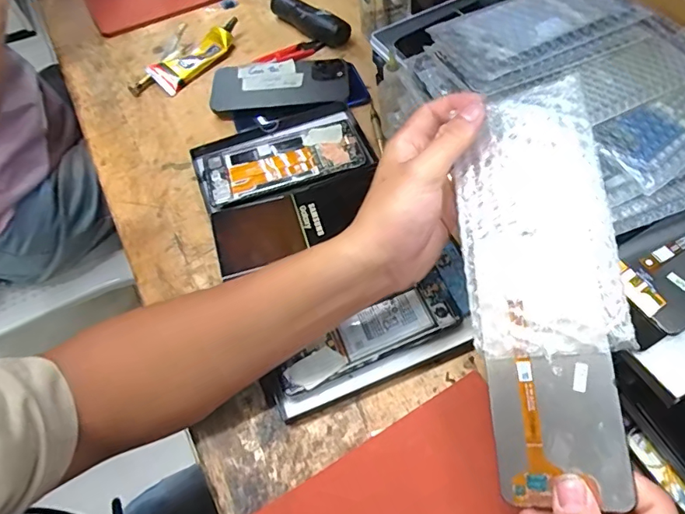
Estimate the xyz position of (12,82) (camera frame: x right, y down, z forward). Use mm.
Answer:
(-398, -214, 622)

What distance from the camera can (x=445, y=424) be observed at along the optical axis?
14.73 inches

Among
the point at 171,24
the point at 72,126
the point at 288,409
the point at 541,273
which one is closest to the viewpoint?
the point at 541,273

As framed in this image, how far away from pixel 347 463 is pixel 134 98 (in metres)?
0.467

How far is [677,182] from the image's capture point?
0.339m

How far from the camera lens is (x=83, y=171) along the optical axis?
739mm

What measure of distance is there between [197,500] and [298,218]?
1.012 feet

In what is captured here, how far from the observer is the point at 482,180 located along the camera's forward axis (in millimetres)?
310

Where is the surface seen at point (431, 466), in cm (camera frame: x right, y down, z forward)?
(6.6, 15.1, 36.1)

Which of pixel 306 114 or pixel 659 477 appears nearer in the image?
pixel 659 477

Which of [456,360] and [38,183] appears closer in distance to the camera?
[456,360]

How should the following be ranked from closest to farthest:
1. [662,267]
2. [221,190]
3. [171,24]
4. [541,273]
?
[541,273] < [662,267] < [221,190] < [171,24]

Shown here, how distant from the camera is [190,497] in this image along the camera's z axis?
53.8 centimetres

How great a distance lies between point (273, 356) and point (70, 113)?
579 mm

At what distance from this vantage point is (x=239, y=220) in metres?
0.462

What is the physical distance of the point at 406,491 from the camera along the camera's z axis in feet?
1.167

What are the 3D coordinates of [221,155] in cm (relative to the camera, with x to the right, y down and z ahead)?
(-12.5, -10.7, 52.0)

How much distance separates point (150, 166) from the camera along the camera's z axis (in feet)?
1.757

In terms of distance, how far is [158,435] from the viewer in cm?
37.2

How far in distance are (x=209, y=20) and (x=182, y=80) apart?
0.427ft

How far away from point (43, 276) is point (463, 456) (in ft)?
2.282

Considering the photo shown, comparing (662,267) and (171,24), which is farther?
(171,24)

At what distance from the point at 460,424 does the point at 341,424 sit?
0.298ft
